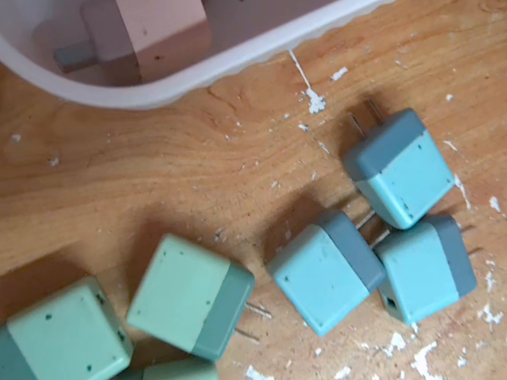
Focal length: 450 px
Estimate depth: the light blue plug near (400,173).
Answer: Looks like 224mm.
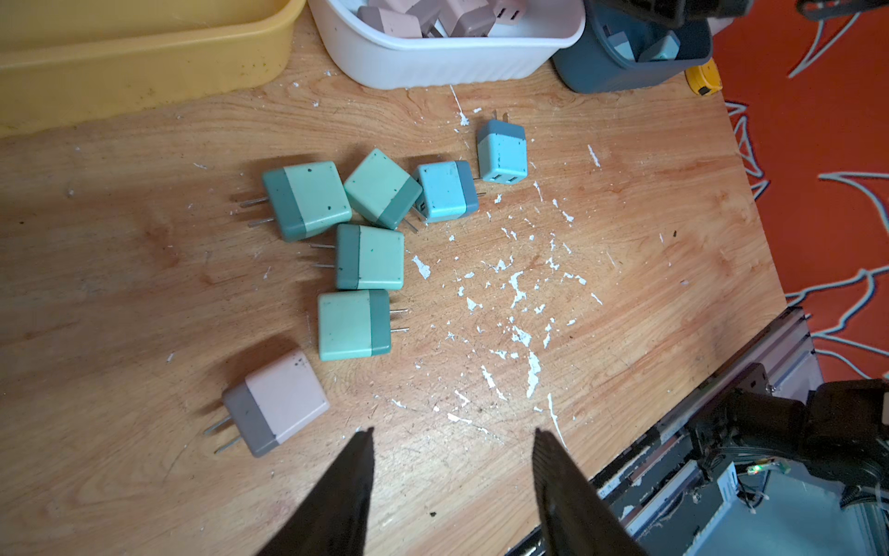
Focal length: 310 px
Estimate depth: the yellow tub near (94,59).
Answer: Looks like 136mm.
